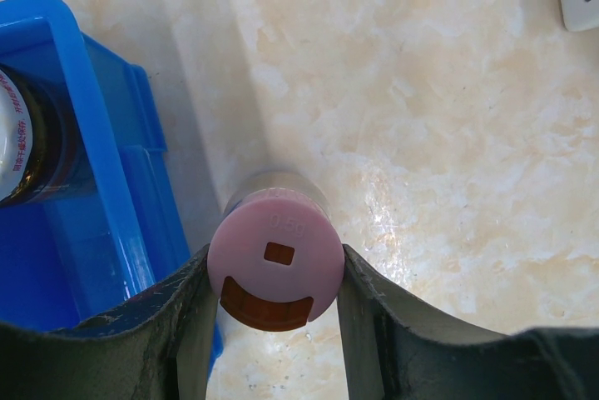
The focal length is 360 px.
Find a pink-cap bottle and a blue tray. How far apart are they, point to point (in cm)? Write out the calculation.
Pink-cap bottle: at (275, 250), depth ≈ 11.7 cm
Blue tray: at (70, 254), depth ≈ 22.9 cm
Gap across the image ≈ 13.8 cm
Depth gap = 22.9 - 11.7 = 11.2 cm
Straight-line distance = sqrt(gap across the image^2 + depth gap^2) = sqrt(13.8^2 + 11.2^2) = 17.8 cm
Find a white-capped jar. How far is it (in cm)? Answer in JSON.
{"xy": [11, 154], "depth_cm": 12.7}
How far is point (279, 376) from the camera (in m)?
0.239
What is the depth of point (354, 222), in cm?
22.8
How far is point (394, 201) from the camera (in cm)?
22.6
